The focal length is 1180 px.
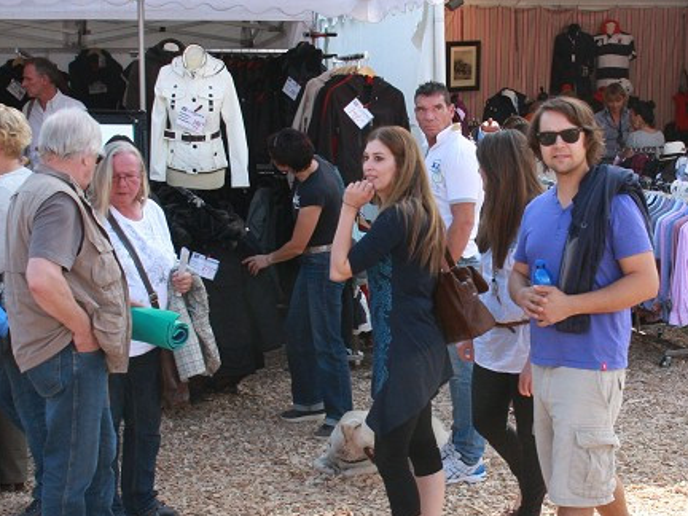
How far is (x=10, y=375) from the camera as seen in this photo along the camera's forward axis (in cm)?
400

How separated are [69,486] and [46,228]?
0.84m

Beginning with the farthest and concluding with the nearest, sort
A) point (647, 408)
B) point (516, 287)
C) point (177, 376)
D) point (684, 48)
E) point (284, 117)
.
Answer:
1. point (684, 48)
2. point (284, 117)
3. point (647, 408)
4. point (177, 376)
5. point (516, 287)

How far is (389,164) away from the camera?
12.3 feet

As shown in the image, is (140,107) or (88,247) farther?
(140,107)

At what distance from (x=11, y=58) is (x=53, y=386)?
6.44m

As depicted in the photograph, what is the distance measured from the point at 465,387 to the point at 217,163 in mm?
2578

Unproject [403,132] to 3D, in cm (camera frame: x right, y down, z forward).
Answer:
(19, -40, 377)

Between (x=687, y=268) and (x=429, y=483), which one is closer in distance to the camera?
(x=429, y=483)

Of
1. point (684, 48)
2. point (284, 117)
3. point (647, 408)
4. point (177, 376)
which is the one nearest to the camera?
point (177, 376)

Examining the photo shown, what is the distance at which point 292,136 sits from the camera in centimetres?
563

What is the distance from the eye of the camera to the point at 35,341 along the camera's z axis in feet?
12.0

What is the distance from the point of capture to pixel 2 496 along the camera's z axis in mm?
5104

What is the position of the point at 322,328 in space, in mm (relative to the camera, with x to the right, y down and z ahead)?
(-103, 352, 5867)

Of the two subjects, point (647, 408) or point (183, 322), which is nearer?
point (183, 322)

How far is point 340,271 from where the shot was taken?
149 inches

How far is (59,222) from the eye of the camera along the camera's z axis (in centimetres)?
355

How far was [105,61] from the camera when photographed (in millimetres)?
9173

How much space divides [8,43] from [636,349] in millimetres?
5475

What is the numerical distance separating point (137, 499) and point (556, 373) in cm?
206

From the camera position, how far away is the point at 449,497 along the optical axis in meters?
4.84

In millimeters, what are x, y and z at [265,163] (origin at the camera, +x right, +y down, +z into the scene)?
(-524, -638, 8123)

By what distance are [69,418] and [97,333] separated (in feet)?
0.93
